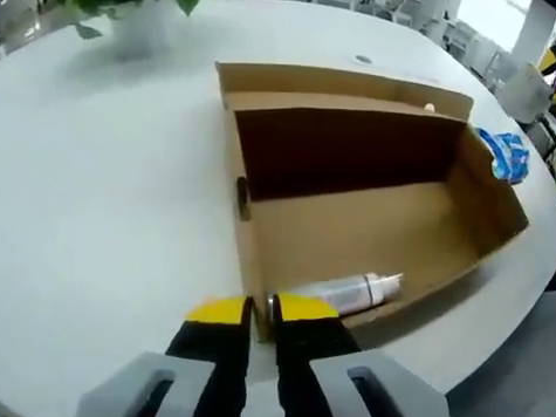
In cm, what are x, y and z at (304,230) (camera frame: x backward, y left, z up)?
(-22.7, -2.5, -2.0)

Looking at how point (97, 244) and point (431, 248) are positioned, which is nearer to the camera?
point (97, 244)

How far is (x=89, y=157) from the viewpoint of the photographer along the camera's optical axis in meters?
0.234

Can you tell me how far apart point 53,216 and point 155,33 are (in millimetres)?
382

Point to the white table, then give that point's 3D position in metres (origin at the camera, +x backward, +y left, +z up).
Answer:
(79, 211), at (-0.199, 0.208, -0.009)

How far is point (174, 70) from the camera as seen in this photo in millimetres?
347

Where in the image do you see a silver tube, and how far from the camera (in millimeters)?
(354, 289), 175 millimeters

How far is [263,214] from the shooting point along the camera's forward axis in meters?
0.229

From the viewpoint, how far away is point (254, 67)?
0.941 feet

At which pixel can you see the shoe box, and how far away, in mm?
(371, 199), 257 mm

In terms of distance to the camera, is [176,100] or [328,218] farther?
[176,100]

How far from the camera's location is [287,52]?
429mm

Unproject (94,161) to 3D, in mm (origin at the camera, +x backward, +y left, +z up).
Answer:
(-232, 219, 52)

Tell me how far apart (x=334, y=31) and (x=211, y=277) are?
2.317ft

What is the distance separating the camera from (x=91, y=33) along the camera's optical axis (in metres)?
0.308

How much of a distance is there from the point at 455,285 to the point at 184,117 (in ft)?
1.273

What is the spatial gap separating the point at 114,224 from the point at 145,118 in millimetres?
156

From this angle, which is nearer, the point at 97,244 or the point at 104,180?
the point at 97,244

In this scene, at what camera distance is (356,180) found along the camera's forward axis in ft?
0.875

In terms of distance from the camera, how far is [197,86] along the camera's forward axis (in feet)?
1.074
